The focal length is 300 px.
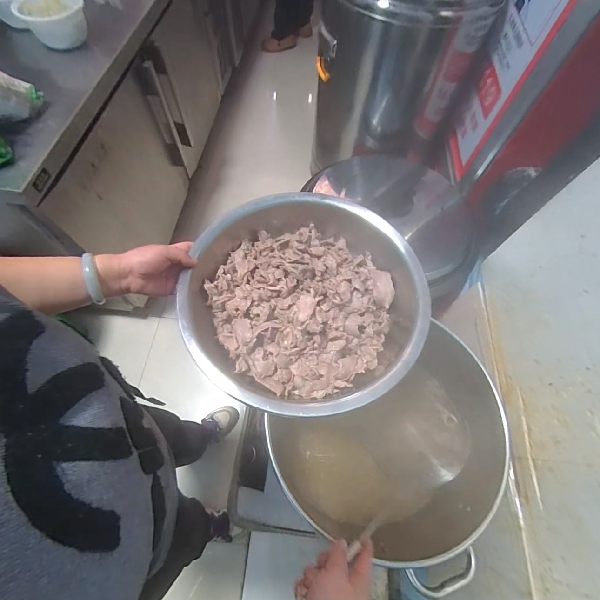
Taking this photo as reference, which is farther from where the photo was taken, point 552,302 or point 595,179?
point 552,302

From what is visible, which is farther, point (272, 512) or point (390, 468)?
point (272, 512)

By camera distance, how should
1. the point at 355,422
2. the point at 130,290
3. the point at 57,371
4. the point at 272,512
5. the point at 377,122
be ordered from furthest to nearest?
the point at 377,122 > the point at 272,512 > the point at 355,422 > the point at 130,290 > the point at 57,371

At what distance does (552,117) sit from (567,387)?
22.23 inches

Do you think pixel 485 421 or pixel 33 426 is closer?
pixel 33 426

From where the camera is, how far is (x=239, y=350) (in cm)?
47.8

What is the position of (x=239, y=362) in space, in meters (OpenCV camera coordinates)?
(-0.096, 0.098, 0.470)

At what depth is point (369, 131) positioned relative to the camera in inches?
36.76

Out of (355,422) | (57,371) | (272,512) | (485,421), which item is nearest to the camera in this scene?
(57,371)

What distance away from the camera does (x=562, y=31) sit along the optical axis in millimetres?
540

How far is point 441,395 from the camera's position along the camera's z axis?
0.584 m

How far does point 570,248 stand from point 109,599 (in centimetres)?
65.3

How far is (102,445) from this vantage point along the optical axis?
0.213 metres

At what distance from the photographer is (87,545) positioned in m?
0.173

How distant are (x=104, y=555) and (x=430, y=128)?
3.781 feet

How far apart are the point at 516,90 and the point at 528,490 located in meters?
0.795

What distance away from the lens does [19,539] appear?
15.5 centimetres

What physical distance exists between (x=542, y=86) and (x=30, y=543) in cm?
91.8

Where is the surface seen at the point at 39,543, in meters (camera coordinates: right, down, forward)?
(-0.140, 0.131, 0.159)

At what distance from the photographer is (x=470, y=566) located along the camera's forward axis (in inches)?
17.95

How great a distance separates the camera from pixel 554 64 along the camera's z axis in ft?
1.799

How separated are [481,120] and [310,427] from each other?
90.2cm

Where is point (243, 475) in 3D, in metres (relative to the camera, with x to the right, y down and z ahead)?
(-0.139, 0.435, 0.736)
